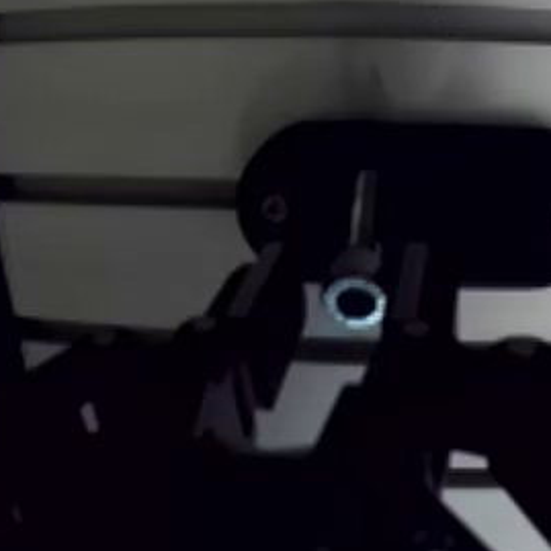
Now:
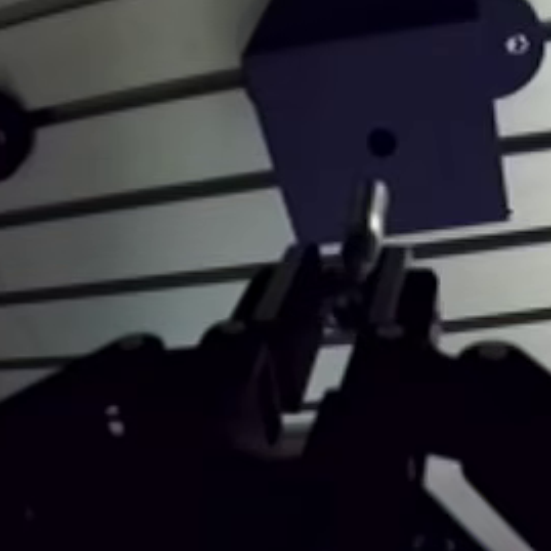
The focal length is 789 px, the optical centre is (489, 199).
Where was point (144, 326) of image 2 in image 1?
out of view
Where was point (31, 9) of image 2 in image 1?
out of view
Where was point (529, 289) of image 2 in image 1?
out of view
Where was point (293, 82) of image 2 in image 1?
out of view
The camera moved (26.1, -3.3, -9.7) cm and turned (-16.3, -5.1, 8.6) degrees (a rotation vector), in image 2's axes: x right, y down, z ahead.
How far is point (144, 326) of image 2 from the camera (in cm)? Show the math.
In image 1: out of view, so can't triangulate
Depth ≈ 38.7 cm
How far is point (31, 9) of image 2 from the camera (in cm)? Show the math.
In image 1: out of view, so can't triangulate
Depth ≈ 28.8 cm
